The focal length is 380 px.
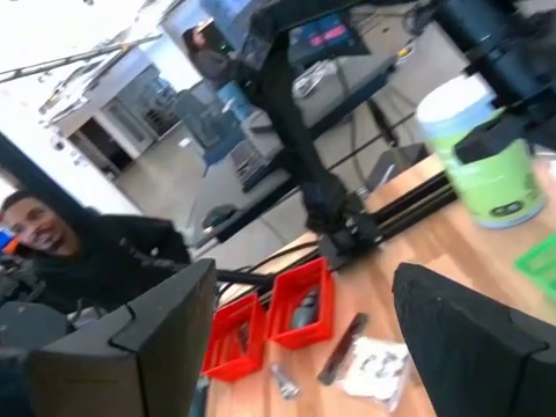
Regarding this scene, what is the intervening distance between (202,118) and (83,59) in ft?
5.363

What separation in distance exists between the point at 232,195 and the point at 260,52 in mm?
764

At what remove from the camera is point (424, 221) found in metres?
0.690

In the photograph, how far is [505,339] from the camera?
0.206 ft

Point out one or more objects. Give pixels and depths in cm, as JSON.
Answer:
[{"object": "white packet", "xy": [371, 370], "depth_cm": 50.4}]

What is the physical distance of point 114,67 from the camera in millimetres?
4194

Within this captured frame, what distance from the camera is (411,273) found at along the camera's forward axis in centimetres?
9.5

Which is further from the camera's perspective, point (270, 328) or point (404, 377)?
point (270, 328)

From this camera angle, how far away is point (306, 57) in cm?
105.1

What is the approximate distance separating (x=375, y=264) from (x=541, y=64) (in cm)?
43.2

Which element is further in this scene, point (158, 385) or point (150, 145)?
point (150, 145)

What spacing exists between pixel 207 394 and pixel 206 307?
69.4cm

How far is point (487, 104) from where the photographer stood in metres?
0.469

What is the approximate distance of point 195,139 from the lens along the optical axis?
362.5 centimetres

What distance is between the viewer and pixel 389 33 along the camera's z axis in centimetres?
344.0

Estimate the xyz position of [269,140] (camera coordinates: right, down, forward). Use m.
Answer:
(-0.028, -0.208, 1.160)

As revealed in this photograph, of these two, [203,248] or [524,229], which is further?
[203,248]

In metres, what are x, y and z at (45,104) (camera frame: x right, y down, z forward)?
(-2.525, -1.126, 3.992)
